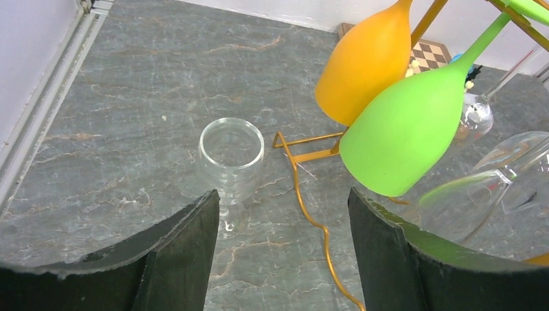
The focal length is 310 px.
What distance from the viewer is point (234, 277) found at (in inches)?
15.35

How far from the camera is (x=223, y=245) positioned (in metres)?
0.41

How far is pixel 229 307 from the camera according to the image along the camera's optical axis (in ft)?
1.21

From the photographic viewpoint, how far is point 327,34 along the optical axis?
72.9 centimetres

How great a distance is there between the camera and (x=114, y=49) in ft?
1.84

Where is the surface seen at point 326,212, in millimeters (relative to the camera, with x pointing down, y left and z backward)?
(87, -80, -467)

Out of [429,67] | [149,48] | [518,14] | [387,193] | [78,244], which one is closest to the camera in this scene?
[518,14]

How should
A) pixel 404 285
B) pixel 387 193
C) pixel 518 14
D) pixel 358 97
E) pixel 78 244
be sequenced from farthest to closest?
pixel 78 244 > pixel 358 97 > pixel 387 193 > pixel 518 14 > pixel 404 285

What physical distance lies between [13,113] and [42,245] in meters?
0.24

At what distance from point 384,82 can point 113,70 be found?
459 mm

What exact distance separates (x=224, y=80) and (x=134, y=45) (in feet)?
0.58

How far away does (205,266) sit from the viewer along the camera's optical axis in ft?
0.41

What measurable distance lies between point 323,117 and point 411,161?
1.117 feet

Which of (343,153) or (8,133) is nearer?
(343,153)

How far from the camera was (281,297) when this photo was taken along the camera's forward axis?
0.39m

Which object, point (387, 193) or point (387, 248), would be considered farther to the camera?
point (387, 193)

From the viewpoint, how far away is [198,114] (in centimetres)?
52.0

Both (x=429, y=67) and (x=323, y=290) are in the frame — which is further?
(x=429, y=67)

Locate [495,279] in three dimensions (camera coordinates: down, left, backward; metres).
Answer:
(0.019, -0.033, -0.044)

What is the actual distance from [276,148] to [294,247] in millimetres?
167

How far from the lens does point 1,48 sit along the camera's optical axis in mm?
451

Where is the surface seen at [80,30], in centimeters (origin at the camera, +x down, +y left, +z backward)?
(-24.0, 37.5, -61.1)

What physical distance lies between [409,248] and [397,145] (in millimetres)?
177
